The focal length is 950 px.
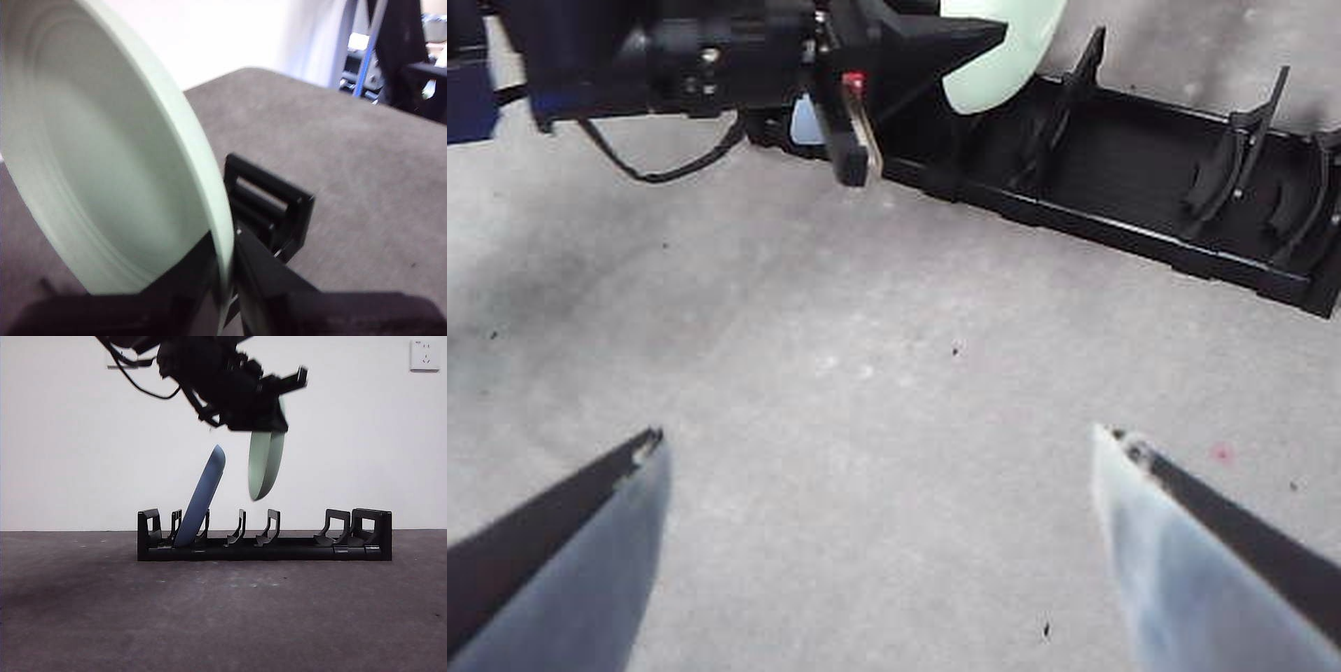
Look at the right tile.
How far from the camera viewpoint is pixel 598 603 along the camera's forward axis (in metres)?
0.106

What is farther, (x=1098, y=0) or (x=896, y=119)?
(x=1098, y=0)

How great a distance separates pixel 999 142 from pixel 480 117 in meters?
0.346

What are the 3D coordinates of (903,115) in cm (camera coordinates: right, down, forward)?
(0.7, -15.2, 64.9)

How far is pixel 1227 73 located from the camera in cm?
64.4

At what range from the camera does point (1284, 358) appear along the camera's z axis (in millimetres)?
537

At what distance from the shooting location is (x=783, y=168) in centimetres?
65.8

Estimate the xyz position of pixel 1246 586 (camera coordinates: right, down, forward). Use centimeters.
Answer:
(3.4, 2.4, 9.4)

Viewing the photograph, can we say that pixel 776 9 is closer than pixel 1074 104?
Yes

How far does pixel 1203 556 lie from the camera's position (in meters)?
0.102

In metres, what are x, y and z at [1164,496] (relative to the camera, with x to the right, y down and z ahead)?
(0.031, 0.018, 0.111)

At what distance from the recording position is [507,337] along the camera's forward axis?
619 millimetres

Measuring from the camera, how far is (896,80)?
0.432 meters

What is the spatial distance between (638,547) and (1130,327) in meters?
0.475

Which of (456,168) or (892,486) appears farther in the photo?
(456,168)

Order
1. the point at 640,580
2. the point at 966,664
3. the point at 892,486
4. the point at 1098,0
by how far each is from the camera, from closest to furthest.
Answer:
the point at 640,580 < the point at 966,664 < the point at 892,486 < the point at 1098,0

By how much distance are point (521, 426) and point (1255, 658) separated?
0.555m

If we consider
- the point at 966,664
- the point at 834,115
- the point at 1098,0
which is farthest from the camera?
the point at 1098,0

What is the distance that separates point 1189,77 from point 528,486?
500 mm

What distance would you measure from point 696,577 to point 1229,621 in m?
0.459

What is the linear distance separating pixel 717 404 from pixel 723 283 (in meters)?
0.086

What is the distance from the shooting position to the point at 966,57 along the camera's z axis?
0.446 m

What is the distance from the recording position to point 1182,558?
10.8cm
